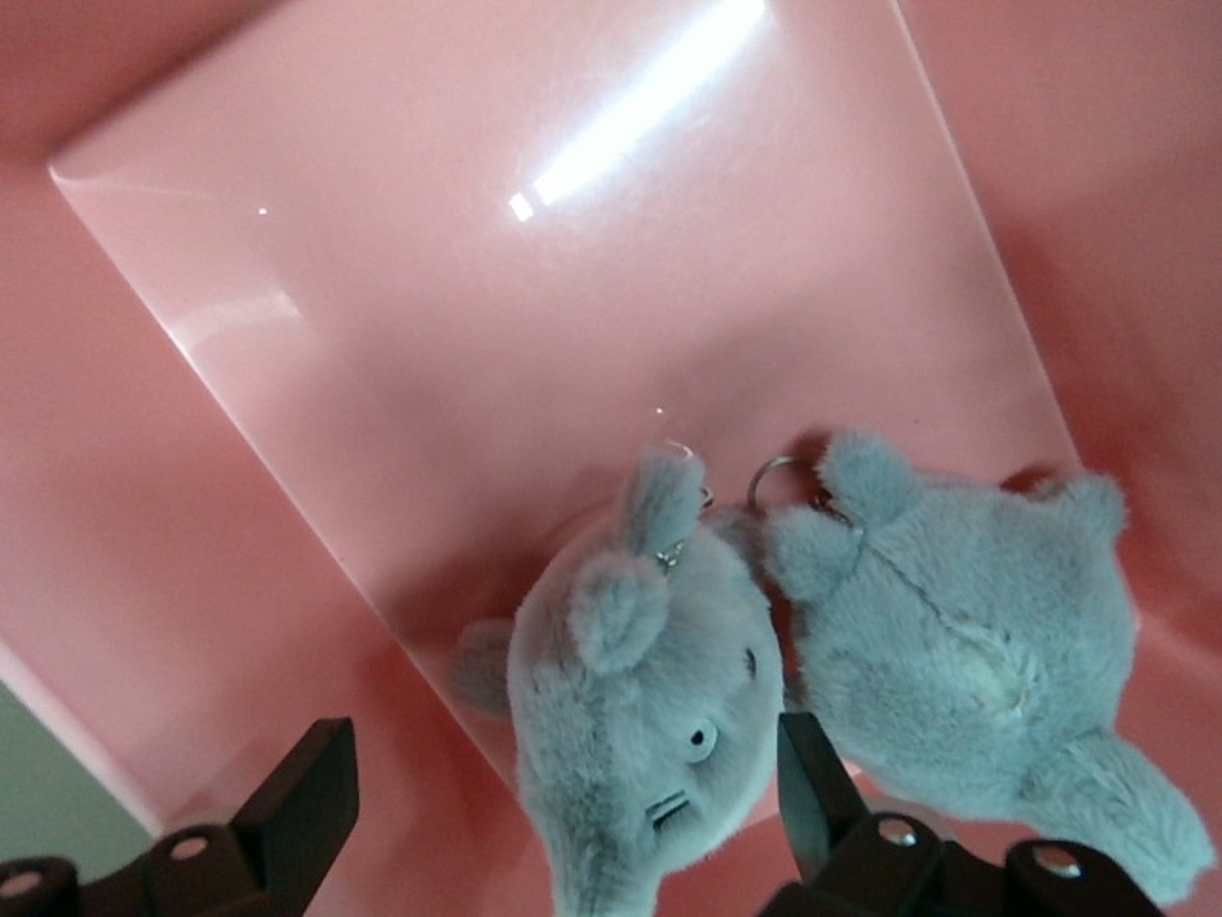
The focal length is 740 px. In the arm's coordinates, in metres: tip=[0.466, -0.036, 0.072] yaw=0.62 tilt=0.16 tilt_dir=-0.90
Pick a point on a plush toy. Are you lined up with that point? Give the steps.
Plush toy: at (634, 669)
Going straight down, the gripper lands at: (566, 730)
Gap right in the image ~ 0.015 m
Gap up in the image ~ 0.018 m
Image right, in the arm's axes = (cos(yaw), sin(yaw)) = (cos(0.62), sin(0.62)) = (0.814, 0.581)
Image up, in the arm's axes = (-sin(yaw), cos(yaw)) = (-0.581, 0.814)
Move = gap right * image right + gap up * image up = 0.015 * (0.814, 0.581) + 0.018 * (-0.581, 0.814) = (0.002, 0.023) m
Target = tip + move = (0.466, -0.036) + (0.002, 0.023) = (0.468, -0.013) m
Length of the move = sqrt(0.002**2 + 0.023**2) = 0.023 m
Lined up (within 0.02 m)? 0.023 >= 0.02, so no
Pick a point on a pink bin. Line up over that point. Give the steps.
Pink bin: at (367, 276)
Going straight down, the gripper lands at: (566, 730)
Gap right in the image ~ -0.057 m
Gap up in the image ~ 0.096 m
Image right, in the arm's axes = (cos(yaw), sin(yaw)) = (cos(0.62), sin(0.62)) = (0.814, 0.581)
Image up, in the arm's axes = (-sin(yaw), cos(yaw)) = (-0.581, 0.814)
Move = gap right * image right + gap up * image up = -0.057 * (0.814, 0.581) + 0.096 * (-0.581, 0.814) = (-0.102, 0.045) m
Target = tip + move = (0.466, -0.036) + (-0.102, 0.045) = (0.364, 0.009) m
Length of the move = sqrt((-0.102)**2 + 0.045**2) = 0.111 m
Lined up already (within 0.02 m)? 0.111 >= 0.02, so no
